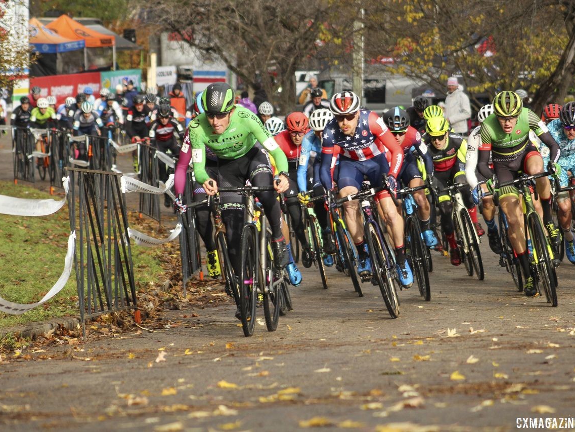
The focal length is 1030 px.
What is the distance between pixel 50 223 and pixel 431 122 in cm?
699

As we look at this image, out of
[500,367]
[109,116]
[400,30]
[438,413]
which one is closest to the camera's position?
[438,413]

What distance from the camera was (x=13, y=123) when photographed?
89.2ft

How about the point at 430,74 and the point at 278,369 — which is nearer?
the point at 278,369

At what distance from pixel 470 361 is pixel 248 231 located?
260cm

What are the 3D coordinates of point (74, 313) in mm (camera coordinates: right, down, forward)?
(-1999, 916, 9667)

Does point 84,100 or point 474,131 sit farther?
point 84,100

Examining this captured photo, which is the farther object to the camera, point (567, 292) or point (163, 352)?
point (567, 292)

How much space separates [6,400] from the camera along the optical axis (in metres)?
6.19

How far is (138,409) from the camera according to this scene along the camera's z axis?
572cm

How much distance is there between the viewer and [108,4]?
7011cm

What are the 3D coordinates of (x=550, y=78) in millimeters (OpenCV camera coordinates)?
(5114, -2660, 20050)

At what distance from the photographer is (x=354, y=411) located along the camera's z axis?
5428 mm

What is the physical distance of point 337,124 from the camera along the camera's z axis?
34.9ft

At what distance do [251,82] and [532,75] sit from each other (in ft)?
31.5

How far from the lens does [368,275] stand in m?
9.86

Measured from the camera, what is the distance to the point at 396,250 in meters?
10.2

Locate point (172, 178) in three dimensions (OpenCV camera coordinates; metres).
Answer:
(-1.52, -0.50, 13.64)

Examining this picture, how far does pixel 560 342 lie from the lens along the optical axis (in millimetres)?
7568

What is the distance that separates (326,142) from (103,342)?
3.31m

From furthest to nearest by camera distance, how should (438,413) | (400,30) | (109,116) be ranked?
(109,116)
(400,30)
(438,413)

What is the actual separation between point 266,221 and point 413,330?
1.61 meters

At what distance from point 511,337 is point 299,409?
2896 millimetres
